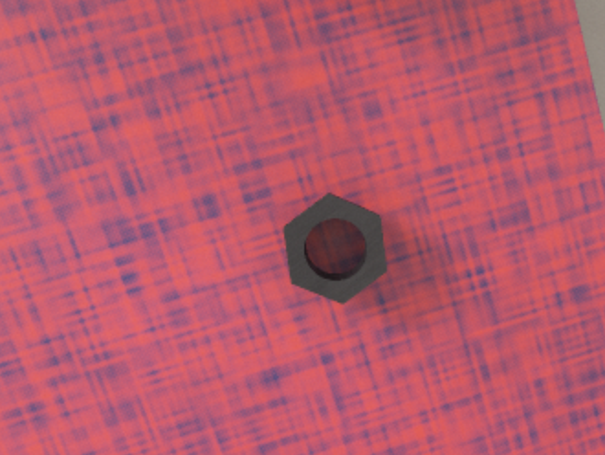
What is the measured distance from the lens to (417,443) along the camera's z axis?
253 millimetres

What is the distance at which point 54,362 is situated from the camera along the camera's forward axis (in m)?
0.257

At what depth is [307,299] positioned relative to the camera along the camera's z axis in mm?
251

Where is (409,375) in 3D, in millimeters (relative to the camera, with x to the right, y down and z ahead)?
(39, 54, 251)

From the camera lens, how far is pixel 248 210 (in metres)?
0.250

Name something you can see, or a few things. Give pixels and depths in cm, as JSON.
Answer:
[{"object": "nut", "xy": [334, 281], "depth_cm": 23.3}]

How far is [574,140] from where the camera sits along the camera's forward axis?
0.243 metres

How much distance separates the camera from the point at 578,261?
0.246 meters

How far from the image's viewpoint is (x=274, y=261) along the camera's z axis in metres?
0.251

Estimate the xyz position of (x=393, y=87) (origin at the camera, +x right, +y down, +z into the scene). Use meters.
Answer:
(0.032, -0.048, 0.245)

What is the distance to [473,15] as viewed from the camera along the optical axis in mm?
242
